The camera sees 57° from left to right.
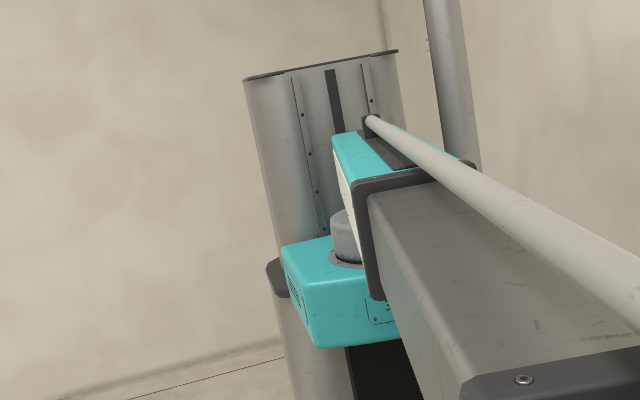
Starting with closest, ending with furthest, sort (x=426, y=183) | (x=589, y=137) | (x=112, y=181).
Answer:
(x=426, y=183) < (x=589, y=137) < (x=112, y=181)

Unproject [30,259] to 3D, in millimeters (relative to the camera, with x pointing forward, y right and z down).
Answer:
(2665, -1296, 266)

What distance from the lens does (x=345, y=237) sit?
755mm

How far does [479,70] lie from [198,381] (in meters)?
1.80

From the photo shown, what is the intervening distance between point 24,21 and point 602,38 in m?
2.24

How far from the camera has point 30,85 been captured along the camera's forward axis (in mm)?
2551

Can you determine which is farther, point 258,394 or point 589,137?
point 258,394

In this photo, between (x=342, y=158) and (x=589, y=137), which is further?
(x=589, y=137)

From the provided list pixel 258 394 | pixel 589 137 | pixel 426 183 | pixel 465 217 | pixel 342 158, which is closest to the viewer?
pixel 465 217

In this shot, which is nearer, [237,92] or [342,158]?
[342,158]

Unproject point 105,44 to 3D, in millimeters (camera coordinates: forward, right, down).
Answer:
(2587, -932, -676)

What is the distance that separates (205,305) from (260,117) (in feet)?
6.90

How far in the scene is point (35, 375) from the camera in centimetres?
275.2

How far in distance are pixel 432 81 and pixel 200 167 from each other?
1116 mm

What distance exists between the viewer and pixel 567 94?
62.04 inches

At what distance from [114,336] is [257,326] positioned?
0.67 meters

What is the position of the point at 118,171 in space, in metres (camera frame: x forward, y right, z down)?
(2.684, -0.908, -0.128)

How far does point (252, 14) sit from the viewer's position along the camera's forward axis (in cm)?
269.6

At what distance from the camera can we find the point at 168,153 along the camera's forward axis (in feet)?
8.91

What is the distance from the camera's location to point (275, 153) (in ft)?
3.01

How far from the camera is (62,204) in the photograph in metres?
2.66

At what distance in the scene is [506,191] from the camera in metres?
0.22

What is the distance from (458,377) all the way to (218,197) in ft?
8.76
